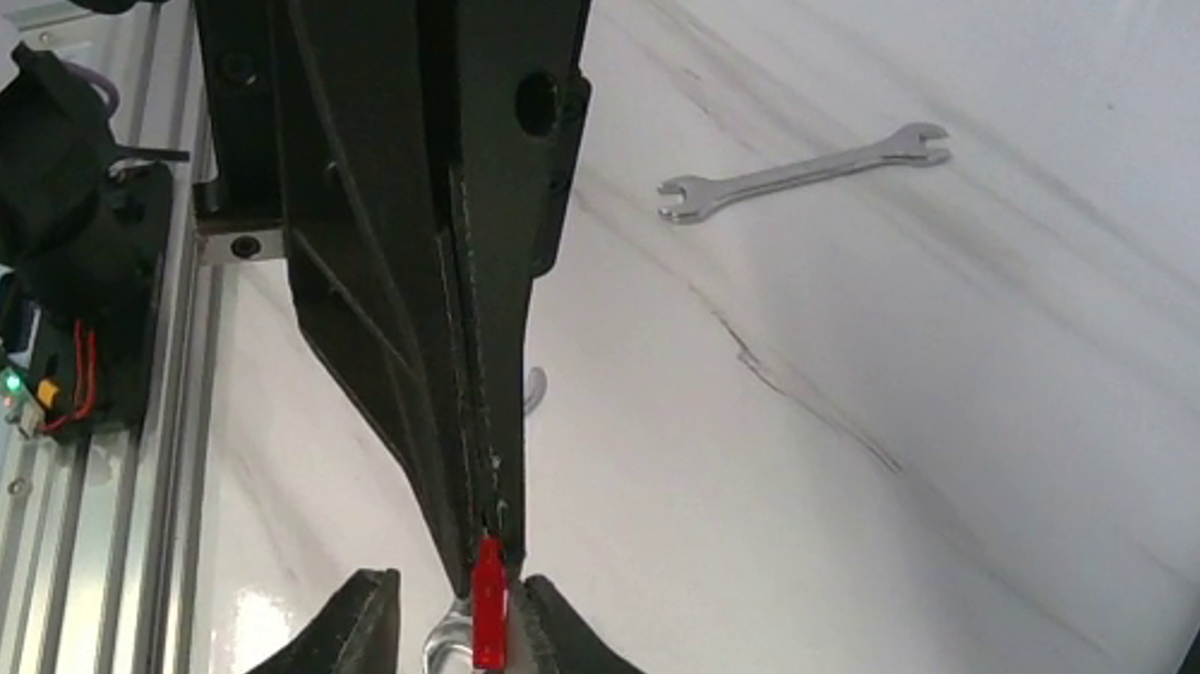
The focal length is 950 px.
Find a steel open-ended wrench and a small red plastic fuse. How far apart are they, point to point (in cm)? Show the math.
Steel open-ended wrench: pixel (910, 147), depth ≈ 50.6 cm
Small red plastic fuse: pixel (490, 555), depth ≈ 15.6 cm
Difference in the image plane ≈ 30.4 cm
Depth difference = 50.6 - 15.6 = 35.0 cm
Total distance = √(difference in the image plane² + depth difference²) = √(30.4² + 35.0²) = 46.4 cm
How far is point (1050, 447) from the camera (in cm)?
40.8
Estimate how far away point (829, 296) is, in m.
0.469
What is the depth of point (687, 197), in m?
0.516
